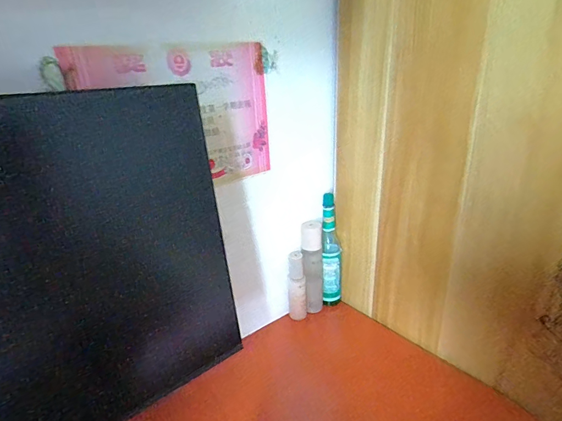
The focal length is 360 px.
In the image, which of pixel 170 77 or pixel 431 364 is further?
pixel 431 364

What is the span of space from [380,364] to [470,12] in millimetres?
581

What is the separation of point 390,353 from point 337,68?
1.721 feet

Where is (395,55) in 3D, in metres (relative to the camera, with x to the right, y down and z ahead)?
(0.174, -0.236, 0.546)

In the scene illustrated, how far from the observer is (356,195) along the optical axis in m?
0.668

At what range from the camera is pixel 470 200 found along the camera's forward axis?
0.510 m

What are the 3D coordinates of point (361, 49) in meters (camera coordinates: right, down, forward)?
(0.131, -0.263, 0.588)

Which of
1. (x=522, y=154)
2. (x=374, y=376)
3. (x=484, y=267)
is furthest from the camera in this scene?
(x=374, y=376)

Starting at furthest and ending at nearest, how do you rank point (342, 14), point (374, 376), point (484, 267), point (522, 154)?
point (374, 376) > point (342, 14) > point (484, 267) > point (522, 154)

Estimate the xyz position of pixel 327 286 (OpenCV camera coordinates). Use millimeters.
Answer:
(95, 154, 730)

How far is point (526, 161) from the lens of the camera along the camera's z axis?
0.451 meters

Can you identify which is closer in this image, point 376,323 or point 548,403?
point 548,403

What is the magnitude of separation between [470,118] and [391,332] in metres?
0.404

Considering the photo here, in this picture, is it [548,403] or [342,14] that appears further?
[342,14]

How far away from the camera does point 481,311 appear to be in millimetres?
532

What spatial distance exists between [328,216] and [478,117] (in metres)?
0.308

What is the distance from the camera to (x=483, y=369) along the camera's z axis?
55.2cm

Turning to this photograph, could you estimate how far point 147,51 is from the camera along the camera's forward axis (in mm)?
443

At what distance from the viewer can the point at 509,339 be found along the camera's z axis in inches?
20.20

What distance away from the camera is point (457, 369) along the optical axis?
585 millimetres

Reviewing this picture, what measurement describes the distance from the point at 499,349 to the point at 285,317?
365 millimetres

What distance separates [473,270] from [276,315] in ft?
1.193

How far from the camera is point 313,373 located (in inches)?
27.20
